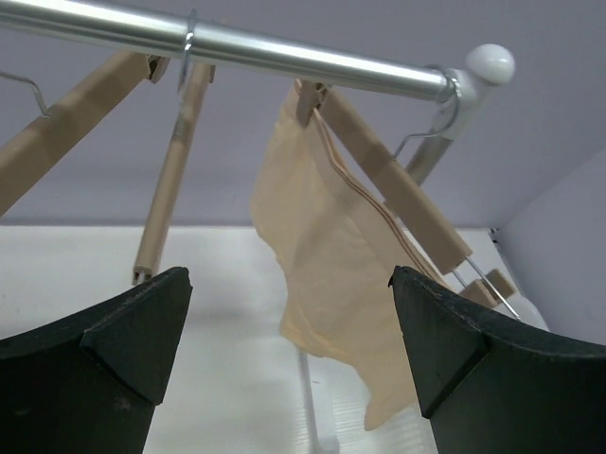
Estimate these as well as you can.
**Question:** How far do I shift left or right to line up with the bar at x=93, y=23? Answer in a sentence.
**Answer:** The lateral move that lines the hand up with the bar at x=93, y=23 is 8.8 centimeters to the left.

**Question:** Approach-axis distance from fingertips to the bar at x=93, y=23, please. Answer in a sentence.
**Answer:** Along the gripper's pointing direction, the bar at x=93, y=23 lies ahead of the fingertips by 9.4 centimeters.

